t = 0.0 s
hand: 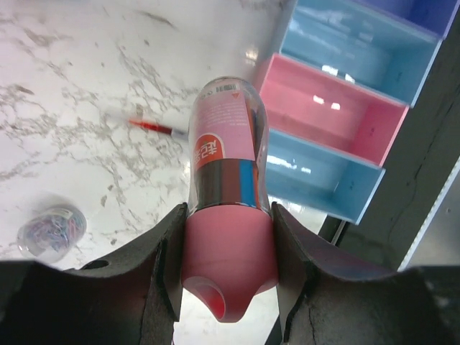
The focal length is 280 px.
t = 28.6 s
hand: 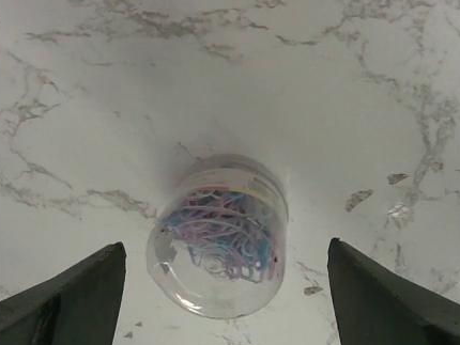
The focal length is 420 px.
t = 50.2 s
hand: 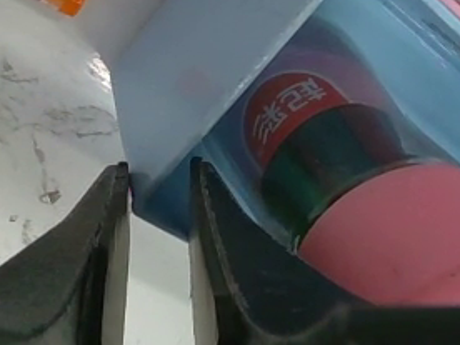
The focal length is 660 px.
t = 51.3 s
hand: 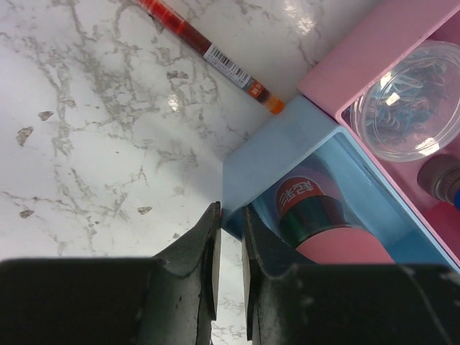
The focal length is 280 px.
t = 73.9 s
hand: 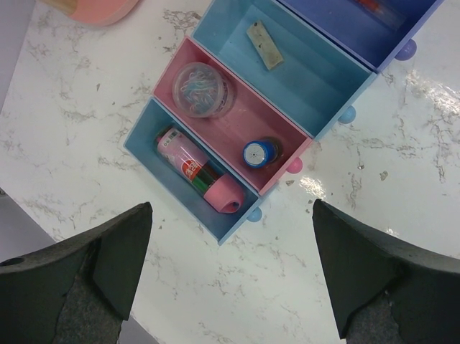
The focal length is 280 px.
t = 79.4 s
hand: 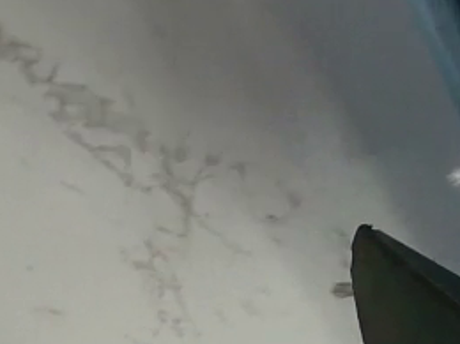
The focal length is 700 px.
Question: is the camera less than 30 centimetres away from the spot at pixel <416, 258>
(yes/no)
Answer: yes

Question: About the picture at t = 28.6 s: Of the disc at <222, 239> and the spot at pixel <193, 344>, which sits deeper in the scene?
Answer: It would be the spot at pixel <193, 344>.

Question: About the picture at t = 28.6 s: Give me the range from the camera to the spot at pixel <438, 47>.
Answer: Estimated at 17.7 centimetres.

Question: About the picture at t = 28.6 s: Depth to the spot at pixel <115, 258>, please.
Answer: Close to 13.2 centimetres.

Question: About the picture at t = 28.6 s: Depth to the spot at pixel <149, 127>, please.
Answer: I'd say 20.9 centimetres.

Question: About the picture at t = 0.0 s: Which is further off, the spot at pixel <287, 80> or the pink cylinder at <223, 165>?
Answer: Probably the spot at pixel <287, 80>.

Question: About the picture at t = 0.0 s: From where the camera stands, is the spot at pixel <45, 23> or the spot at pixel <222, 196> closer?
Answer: The spot at pixel <222, 196> is closer to the camera.

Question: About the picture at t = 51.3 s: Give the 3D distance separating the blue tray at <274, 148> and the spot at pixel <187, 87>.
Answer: Somewhere around 7.2 centimetres.

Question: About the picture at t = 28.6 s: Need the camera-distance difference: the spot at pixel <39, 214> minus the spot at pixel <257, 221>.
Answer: I'd say 6.6 centimetres.

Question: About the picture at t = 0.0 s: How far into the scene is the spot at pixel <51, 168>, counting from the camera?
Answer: Estimated at 36.2 centimetres.

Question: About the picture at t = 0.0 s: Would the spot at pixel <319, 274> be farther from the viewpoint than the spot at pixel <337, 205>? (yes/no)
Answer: no

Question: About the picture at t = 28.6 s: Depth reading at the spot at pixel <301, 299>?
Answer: Maybe 23.9 centimetres.

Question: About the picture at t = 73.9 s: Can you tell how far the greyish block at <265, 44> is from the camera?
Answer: That's 31.7 centimetres.

